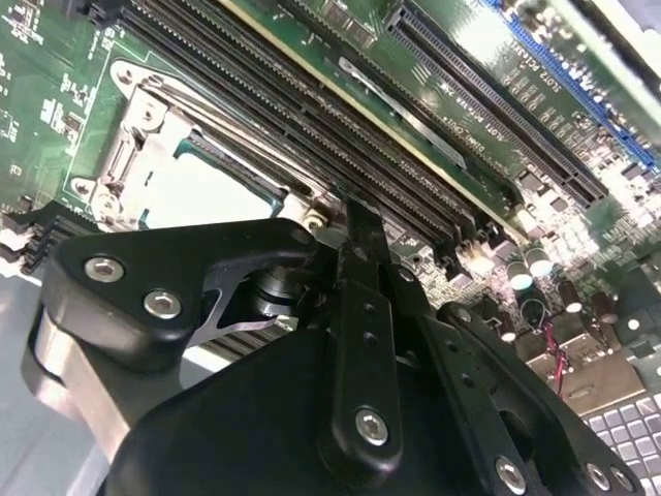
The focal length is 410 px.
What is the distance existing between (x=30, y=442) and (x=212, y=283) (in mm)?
138

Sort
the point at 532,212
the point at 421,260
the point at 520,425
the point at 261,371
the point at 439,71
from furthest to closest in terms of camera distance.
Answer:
the point at 421,260, the point at 532,212, the point at 439,71, the point at 520,425, the point at 261,371

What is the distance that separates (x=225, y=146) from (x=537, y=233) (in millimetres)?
122

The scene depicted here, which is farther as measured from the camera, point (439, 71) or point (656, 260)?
point (656, 260)

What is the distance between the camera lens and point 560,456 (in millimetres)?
81

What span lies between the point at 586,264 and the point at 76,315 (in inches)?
6.86

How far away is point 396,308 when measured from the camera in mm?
106

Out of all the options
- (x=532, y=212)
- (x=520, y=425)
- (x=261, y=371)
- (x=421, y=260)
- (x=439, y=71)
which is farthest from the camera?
(x=421, y=260)

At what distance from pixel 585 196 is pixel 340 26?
0.096m

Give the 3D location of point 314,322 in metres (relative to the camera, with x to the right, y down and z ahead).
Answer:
(-0.004, 0.020, 0.104)

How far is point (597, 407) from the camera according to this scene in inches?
6.37

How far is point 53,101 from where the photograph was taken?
0.146 meters

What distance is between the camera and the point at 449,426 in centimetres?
7.2

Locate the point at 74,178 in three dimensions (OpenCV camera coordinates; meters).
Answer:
(-0.104, -0.028, 0.166)

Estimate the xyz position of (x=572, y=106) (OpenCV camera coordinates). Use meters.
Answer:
(0.076, -0.043, 0.127)

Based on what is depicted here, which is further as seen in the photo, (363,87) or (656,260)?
(656,260)

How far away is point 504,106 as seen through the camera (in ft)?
0.394

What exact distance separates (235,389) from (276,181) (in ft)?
0.322

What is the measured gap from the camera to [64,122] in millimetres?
151

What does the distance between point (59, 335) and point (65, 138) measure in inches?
4.56

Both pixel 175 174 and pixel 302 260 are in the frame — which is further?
pixel 175 174

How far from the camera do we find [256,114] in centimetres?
13.7

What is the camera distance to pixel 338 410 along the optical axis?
2.46 inches
